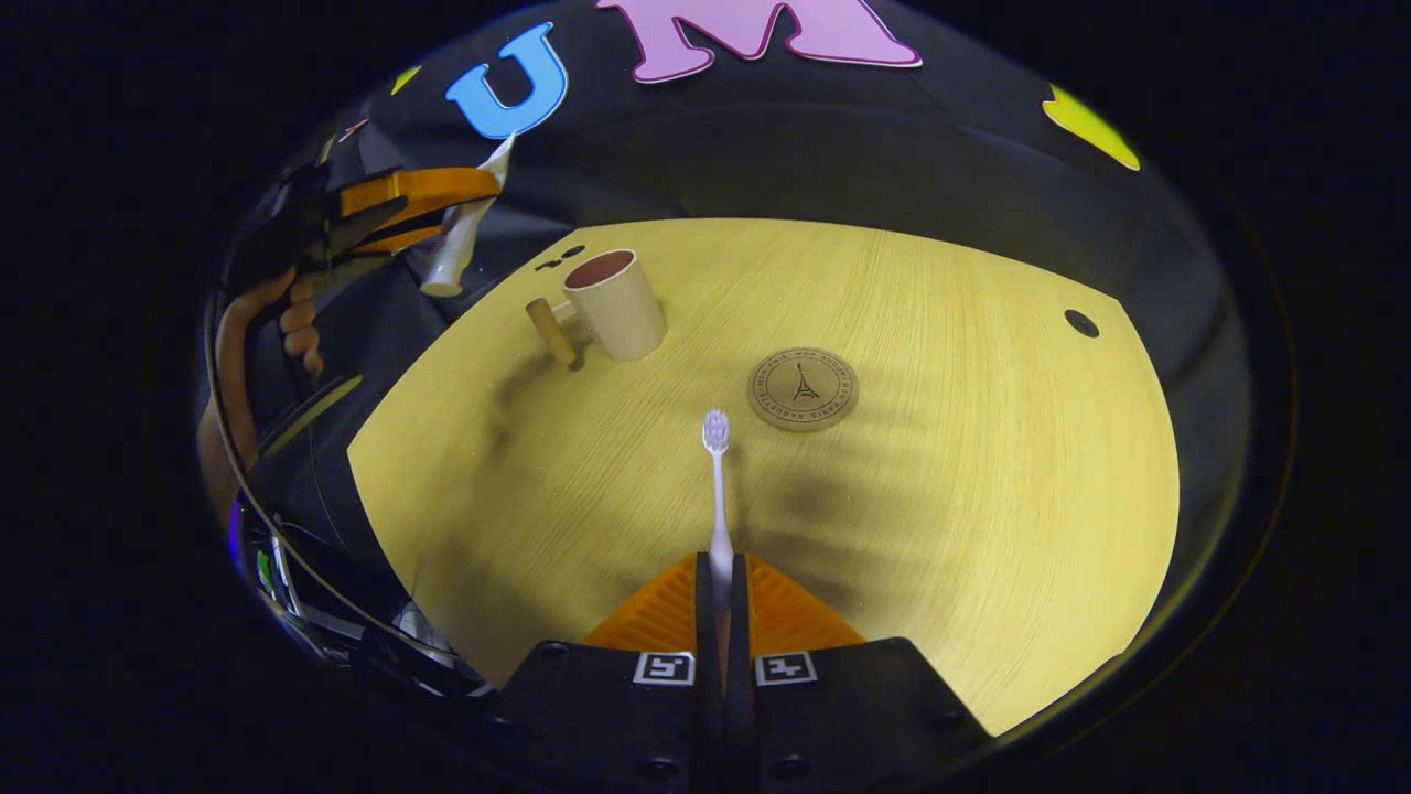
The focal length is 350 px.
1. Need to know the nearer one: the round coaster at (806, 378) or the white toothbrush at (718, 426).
the white toothbrush
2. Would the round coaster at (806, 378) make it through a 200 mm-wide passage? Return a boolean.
true
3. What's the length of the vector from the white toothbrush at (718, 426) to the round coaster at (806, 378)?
0.138 m
